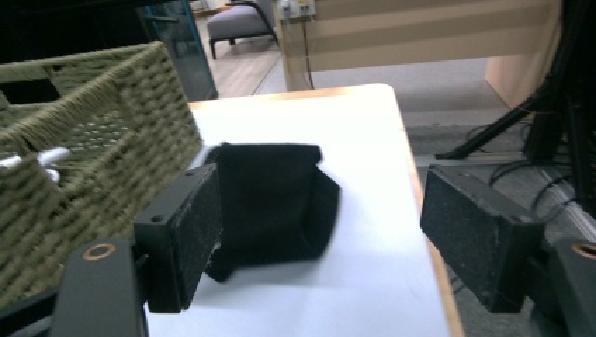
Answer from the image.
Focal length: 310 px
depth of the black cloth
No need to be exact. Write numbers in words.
nineteen centimetres

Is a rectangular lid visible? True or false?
false

